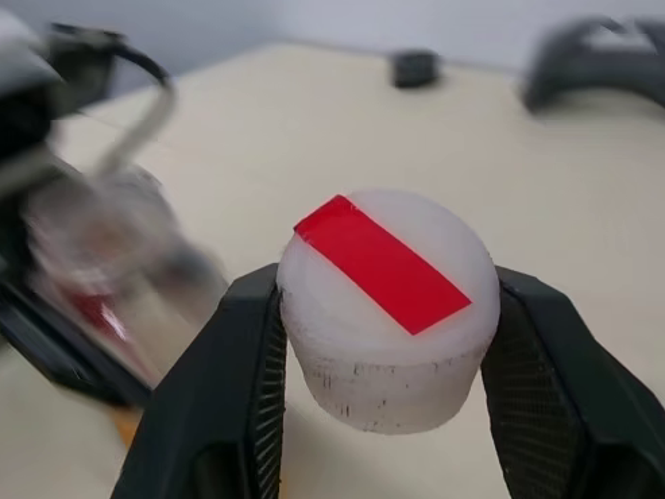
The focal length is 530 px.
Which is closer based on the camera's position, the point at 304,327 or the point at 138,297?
the point at 304,327

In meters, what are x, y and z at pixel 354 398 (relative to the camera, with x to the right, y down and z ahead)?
(0.003, 0.022, 0.081)

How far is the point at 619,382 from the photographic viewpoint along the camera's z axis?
6.5 centimetres

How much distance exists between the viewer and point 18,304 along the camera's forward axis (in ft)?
0.542

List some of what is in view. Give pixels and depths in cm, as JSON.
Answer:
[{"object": "cap", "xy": [387, 304], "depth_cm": 7.7}]

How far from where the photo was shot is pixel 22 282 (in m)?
0.169

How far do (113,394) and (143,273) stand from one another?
0.034 meters

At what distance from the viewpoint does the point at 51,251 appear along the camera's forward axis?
139mm

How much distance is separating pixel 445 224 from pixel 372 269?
0.052ft

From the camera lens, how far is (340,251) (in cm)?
8.3

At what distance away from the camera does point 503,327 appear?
83mm

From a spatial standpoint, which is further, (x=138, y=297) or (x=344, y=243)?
(x=138, y=297)

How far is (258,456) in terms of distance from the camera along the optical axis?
62 millimetres

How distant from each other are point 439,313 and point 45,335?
129mm

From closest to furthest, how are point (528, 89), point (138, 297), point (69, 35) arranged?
point (138, 297) → point (69, 35) → point (528, 89)

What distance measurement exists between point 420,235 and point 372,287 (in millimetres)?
13

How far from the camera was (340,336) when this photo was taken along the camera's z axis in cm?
7.5

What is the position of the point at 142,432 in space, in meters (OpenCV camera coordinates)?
(-0.022, 0.021, 0.061)
